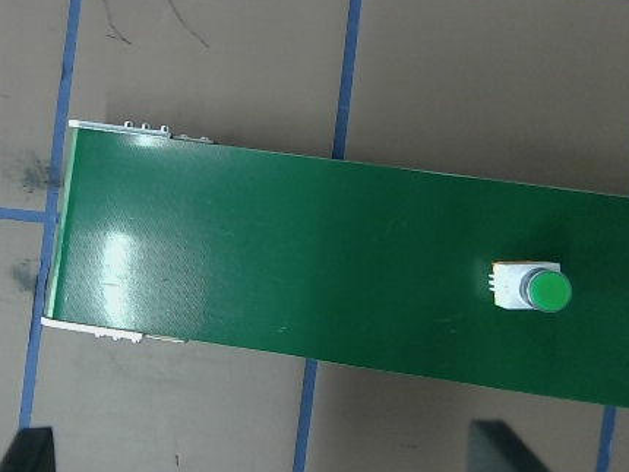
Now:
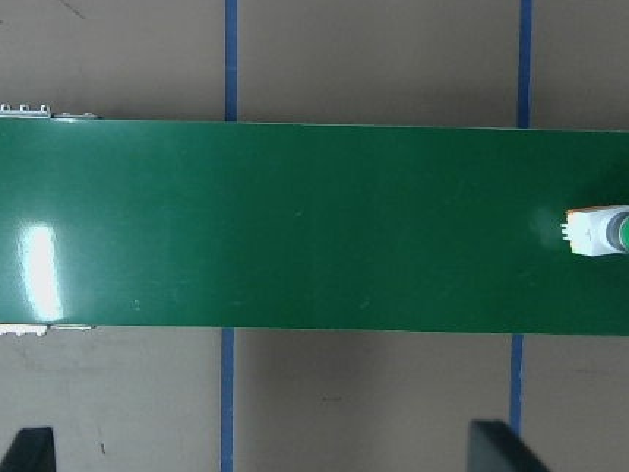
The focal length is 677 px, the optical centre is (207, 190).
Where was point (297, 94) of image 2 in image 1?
[407, 138]
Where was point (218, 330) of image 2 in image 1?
[302, 360]
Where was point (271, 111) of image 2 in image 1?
[378, 153]
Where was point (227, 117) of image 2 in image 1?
[334, 154]
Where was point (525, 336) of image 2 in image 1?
[619, 410]
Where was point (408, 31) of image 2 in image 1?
[527, 87]
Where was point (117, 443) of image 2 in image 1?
[192, 457]
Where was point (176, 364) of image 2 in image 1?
[257, 388]
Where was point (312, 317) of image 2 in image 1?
[401, 361]
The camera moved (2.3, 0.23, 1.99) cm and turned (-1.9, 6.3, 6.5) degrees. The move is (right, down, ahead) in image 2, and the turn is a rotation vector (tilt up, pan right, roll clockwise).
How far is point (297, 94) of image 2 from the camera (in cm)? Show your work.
In image 1: (407, 138)
Lens distortion: small
With the camera's turn undone = (407, 138) rotated by (1.9, -6.3, -6.5) degrees = (321, 99)
Shift in x = 321 - 297 = 24 px
Pixels from centre = 321 - 207 = 114 px
Depth = (focal length * move right - pixels from centre * move ahead) / shift = (677 * 2.3 - 114 * 1.99) / 24 = (1557.1 - 226.86) / 24 = 1330.24 / 24 = 55.4 cm
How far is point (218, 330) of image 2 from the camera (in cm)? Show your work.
In image 1: (302, 360)
Lens distortion: small
With the camera's turn undone = (302, 360) rotated by (1.9, -6.3, -6.5) degrees = (244, 327)
Shift in x = 244 - 218 = 26 px
Pixels from centre = 244 - 207 = 37 px
Depth = (focal length * move right - pixels from centre * move ahead) / shift = (677 * 2.3 - 37 * 1.99) / 26 = (1557.1 - 73.63) / 26 = 1483.47 / 26 = 57.1 cm
